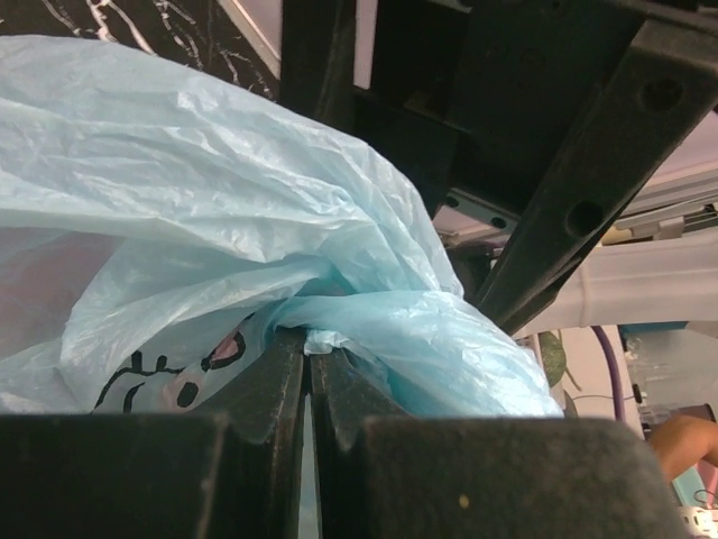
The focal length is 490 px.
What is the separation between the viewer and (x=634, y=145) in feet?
0.402

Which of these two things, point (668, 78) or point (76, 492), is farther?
point (668, 78)

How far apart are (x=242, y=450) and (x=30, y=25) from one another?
30.8 cm

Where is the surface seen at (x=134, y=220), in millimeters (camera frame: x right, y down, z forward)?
(-53, -11, 109)

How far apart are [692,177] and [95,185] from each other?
0.737 m

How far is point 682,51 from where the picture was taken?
11.0cm

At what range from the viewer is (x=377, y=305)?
4.95 inches

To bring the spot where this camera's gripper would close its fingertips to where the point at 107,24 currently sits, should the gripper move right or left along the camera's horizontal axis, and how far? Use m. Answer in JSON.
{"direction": "left", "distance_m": 0.146}

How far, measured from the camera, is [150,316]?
0.120 meters

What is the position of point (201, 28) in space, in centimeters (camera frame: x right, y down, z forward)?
(-12.9, -19.6, 38.4)

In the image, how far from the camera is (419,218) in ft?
0.426

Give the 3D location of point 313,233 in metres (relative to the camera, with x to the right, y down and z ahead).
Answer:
(-0.012, -0.009, 0.121)

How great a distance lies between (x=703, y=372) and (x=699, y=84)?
264.0 cm

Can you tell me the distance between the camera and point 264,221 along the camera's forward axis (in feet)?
0.386

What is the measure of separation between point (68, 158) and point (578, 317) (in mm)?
379

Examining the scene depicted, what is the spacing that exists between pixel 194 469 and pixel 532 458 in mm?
23

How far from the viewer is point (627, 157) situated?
0.124 m

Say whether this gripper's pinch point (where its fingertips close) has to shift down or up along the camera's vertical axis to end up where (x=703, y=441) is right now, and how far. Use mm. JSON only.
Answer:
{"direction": "down", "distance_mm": 295}

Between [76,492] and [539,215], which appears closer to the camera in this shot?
[76,492]

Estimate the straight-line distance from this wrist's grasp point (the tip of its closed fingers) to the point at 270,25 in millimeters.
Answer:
464

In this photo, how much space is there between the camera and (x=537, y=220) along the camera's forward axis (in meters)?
0.140

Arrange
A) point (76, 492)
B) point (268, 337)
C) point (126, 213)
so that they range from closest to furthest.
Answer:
point (76, 492)
point (126, 213)
point (268, 337)

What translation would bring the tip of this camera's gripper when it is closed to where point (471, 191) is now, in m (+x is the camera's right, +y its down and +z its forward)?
(0.059, -0.049, 0.040)

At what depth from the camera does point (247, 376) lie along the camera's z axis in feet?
0.314

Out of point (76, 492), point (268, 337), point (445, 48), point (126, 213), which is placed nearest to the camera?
point (76, 492)
